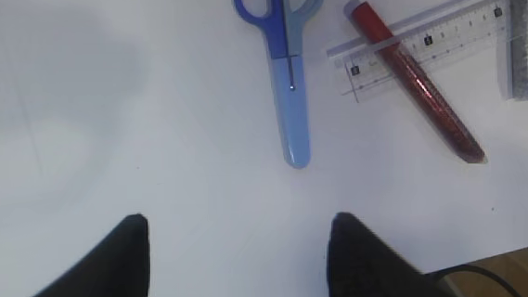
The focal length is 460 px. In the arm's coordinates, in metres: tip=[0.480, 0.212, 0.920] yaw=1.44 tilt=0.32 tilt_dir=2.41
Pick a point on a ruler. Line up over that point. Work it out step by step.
Ruler: pixel (470, 23)
Spot straight below the gripper: (188, 152)
Error right in the picture: about 0.174 m
Error up in the picture: about 0.078 m
Picture right, in the arm's axes = (cos(yaw), sin(yaw)) = (cos(1.44), sin(1.44)) = (0.130, 0.991)
Picture up, in the arm's axes = (-sin(yaw), cos(yaw)) = (-0.991, 0.130)
Move = error right * picture right + error up * picture up = 0.174 * (0.130, 0.991) + 0.078 * (-0.991, 0.130) = (-0.055, 0.183) m
Target = tip + move = (0.480, 0.212) + (-0.055, 0.183) = (0.425, 0.395) m
Distance to move = sqrt((-0.055)^2 + 0.183^2) = 0.191 m
Lined up before the move (within 0.02 m)? 0.191 >= 0.02, so no
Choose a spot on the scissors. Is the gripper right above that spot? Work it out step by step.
Scissors: pixel (281, 24)
Spot straight below the gripper: (188, 152)
Error right in the picture: about 0.054 m
Error up in the picture: about 0.076 m
Picture right, in the arm's axes = (cos(yaw), sin(yaw)) = (cos(1.44), sin(1.44)) = (0.130, 0.991)
Picture up, in the arm's axes = (-sin(yaw), cos(yaw)) = (-0.991, 0.130)
Move = error right * picture right + error up * picture up = 0.054 * (0.130, 0.991) + 0.076 * (-0.991, 0.130) = (-0.068, 0.063) m
Target = tip + move = (0.480, 0.212) + (-0.068, 0.063) = (0.412, 0.275) m
Distance to move = sqrt((-0.068)^2 + 0.063^2) = 0.093 m
Lined up (within 0.02 m)? 0.093 >= 0.02, so no
